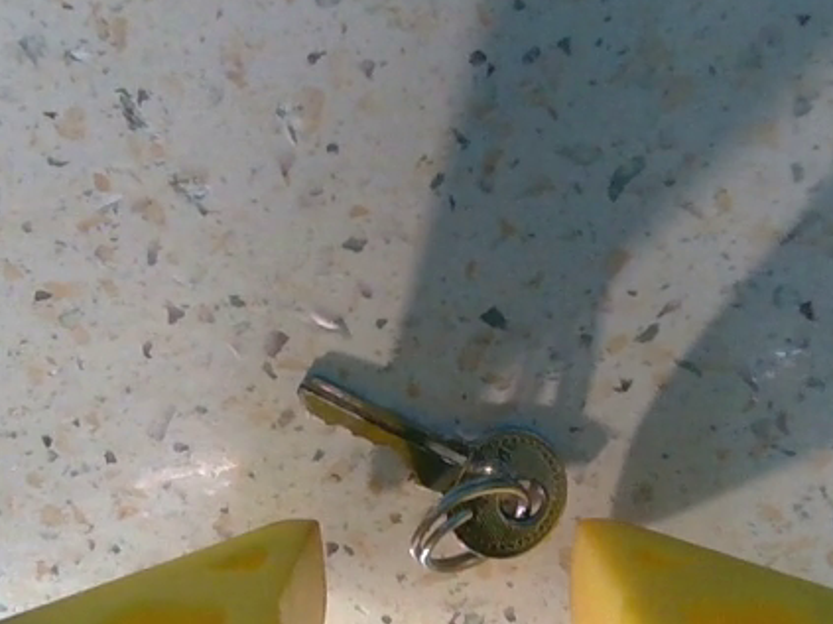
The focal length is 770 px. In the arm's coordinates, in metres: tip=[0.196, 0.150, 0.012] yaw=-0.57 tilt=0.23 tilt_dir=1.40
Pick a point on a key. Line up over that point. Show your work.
Key: at (438, 469)
Where the gripper would land: (447, 559)
Offset right in the image ~ -0.001 m
Offset up in the image ~ 0.011 m
Image right, in the arm's axes = (cos(yaw), sin(yaw)) = (cos(-0.57), sin(-0.57)) = (0.842, -0.540)
Image up, in the arm's axes = (-sin(yaw), cos(yaw)) = (0.540, 0.842)
Move = offset right * image right + offset up * image up = -0.001 * (0.842, -0.540) + 0.011 * (0.540, 0.842) = (0.005, 0.010) m
Target = tip + move = (0.196, 0.150) + (0.005, 0.010) = (0.201, 0.160) m
Length of the move = sqrt(0.005**2 + 0.010**2) = 0.011 m
Lined up already (within 0.02 m)? 0.011 < 0.02, so yes
